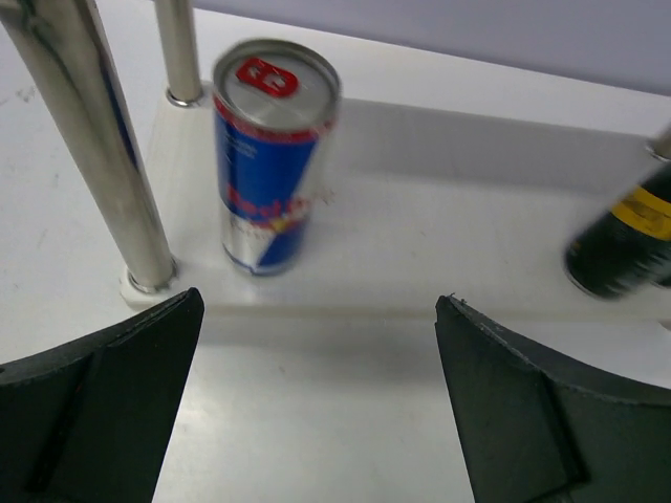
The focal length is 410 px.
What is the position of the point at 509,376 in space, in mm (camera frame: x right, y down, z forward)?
(37, 26, 87)

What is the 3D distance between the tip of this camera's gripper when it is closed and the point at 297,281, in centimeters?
12.1

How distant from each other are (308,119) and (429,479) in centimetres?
25.9

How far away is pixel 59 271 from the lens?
0.304 meters

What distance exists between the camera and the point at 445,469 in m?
0.292

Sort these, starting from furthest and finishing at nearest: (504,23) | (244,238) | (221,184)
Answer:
(504,23) > (244,238) > (221,184)

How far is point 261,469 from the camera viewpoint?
270 mm

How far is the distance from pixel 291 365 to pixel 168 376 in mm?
191

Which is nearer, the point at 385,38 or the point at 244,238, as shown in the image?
the point at 244,238

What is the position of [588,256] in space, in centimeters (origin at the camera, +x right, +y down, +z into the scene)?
(18.5, 0.1, 29.5)

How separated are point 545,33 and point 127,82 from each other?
0.494m

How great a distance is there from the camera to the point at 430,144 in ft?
1.161

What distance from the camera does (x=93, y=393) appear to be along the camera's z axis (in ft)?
0.278

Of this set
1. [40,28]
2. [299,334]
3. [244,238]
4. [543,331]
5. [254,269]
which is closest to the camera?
[40,28]

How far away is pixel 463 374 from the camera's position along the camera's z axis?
0.116m

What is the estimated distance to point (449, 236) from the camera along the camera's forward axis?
0.311 m

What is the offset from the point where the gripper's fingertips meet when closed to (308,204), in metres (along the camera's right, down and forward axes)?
(-0.007, -0.043, 0.062)

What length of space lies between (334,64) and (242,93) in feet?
1.167

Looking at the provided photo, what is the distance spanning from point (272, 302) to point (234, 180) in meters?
0.097

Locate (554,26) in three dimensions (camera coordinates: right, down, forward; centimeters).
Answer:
(27.2, -28.2, 50.2)

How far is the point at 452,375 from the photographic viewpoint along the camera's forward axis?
0.128 m

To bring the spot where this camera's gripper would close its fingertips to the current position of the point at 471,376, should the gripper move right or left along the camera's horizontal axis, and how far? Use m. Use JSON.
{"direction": "right", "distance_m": 0.043}

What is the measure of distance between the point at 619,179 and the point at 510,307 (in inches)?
7.88

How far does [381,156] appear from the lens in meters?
0.336

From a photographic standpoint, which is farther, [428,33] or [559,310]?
[428,33]

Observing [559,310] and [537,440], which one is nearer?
[537,440]

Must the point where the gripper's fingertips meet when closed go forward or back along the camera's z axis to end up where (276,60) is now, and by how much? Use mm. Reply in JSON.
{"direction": "forward", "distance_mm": 19}
